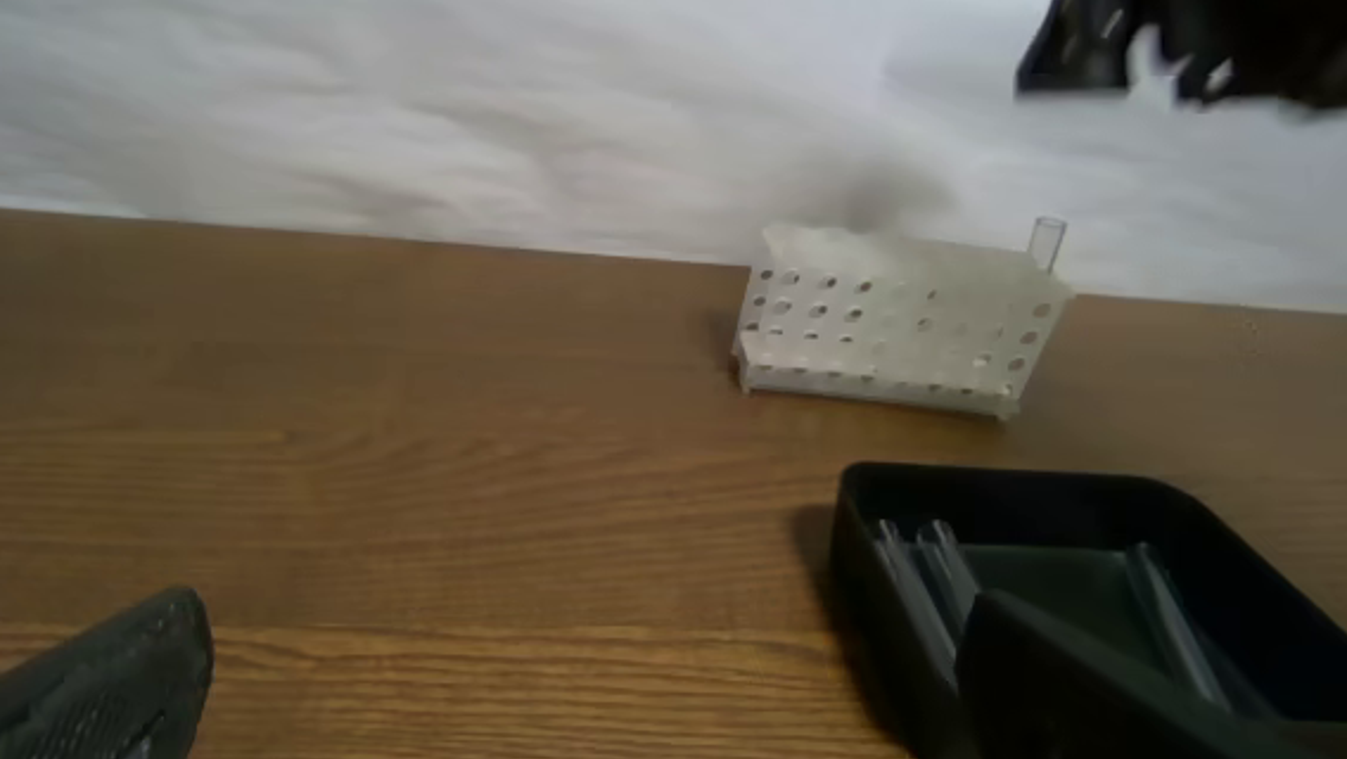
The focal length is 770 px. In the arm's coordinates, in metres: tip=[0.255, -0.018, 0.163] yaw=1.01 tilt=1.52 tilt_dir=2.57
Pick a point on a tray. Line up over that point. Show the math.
Tray: pixel (1243, 596)
Going straight down, the gripper lands: below the picture
Offset right in the picture ≈ 0.307 m
Offset up in the picture ≈ 0.182 m
Picture right, in the arm's axes = (cos(yaw), sin(yaw)) = (cos(1.01), sin(1.01)) = (0.532, 0.847)
Picture up, in the arm's axes = (-sin(yaw), cos(yaw)) = (-0.847, 0.532)
Move = offset right · picture right + offset up · picture up = 0.307 · (0.532, 0.847) + 0.182 · (-0.847, 0.532) = (0.009, 0.357) m
New position = tip + move = (0.255, -0.018) + (0.009, 0.357) = (0.264, 0.339) m
Distance to move = √(0.009² + 0.357²) = 0.357 m
Lined up already (within 0.02 m)? 0.357 ≥ 0.02, so no
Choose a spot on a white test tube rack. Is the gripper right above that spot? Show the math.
White test tube rack: pixel (897, 321)
Going straight down, the gripper lands: below the picture
Offset right in the picture ≈ 0.203 m
Offset up in the picture ≈ 0.366 m
Picture right, in the arm's axes = (cos(yaw), sin(yaw)) = (cos(1.01), sin(1.01)) = (0.532, 0.847)
Picture up, in the arm's axes = (-sin(yaw), cos(yaw)) = (-0.847, 0.532)
Move = offset right · picture right + offset up · picture up = 0.203 · (0.532, 0.847) + 0.366 · (-0.847, 0.532) = (-0.202, 0.367) m
New position = tip + move = (0.255, -0.018) + (-0.202, 0.367) = (0.053, 0.349) m
Distance to move = √((-0.202)² + 0.367²) = 0.419 m
Lined up (within 0.02 m)? 0.419 ≥ 0.02, so no
